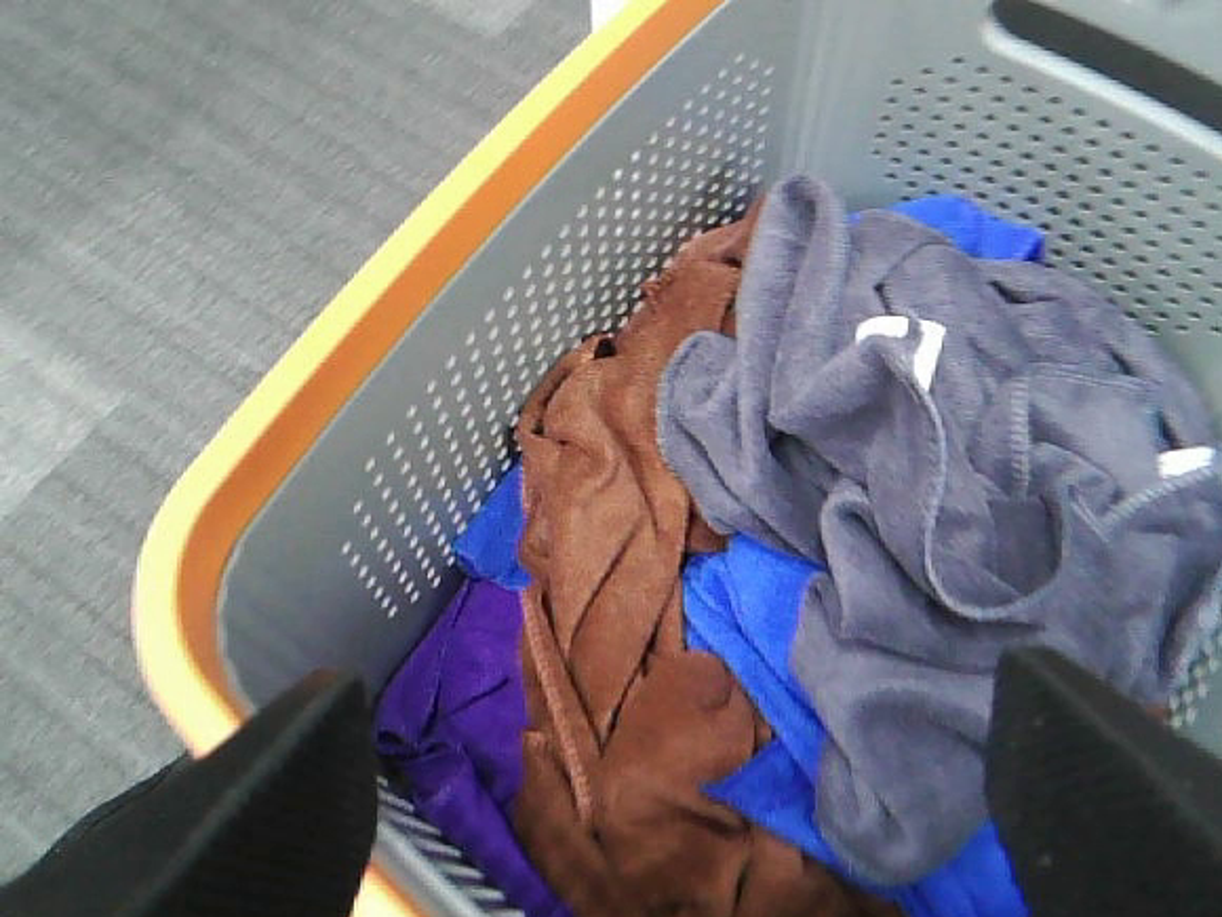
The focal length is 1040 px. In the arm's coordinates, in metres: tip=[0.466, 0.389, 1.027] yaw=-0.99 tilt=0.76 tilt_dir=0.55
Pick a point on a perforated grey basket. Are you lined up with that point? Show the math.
Perforated grey basket: at (635, 235)
Going straight down, the gripper lands at: (627, 839)
Gap right in the image ≈ -0.002 m
Gap up in the image ≈ 0.220 m
Image right, in the arm's axes = (cos(yaw), sin(yaw)) = (cos(-0.99), sin(-0.99)) = (0.549, -0.836)
Image up, in the arm's axes = (-sin(yaw), cos(yaw)) = (0.836, 0.549)
Move = gap right × image right + gap up × image up = -0.002 × (0.549, -0.836) + 0.220 × (0.836, 0.549) = (0.183, 0.122) m
Target = tip + move = (0.466, 0.389) + (0.183, 0.122) = (0.649, 0.511) m
Length of the move = √(0.183² + 0.122²) = 0.220 m
Lined up (within 0.02 m)? 0.220 ≥ 0.02, so no
